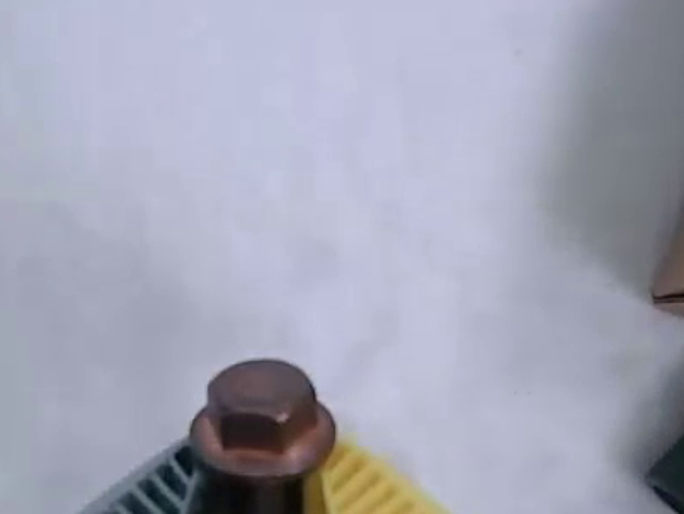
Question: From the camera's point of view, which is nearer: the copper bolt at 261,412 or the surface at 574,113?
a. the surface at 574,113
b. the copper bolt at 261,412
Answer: b.

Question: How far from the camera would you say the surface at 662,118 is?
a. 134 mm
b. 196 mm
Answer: b.

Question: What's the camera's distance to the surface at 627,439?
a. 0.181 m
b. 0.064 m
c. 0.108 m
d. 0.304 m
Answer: a.

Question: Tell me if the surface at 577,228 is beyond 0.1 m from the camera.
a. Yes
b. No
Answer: a.

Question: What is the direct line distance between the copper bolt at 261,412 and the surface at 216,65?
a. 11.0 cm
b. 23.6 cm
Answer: a.

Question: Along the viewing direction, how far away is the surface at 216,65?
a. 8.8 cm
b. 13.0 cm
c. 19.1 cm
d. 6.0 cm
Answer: c.

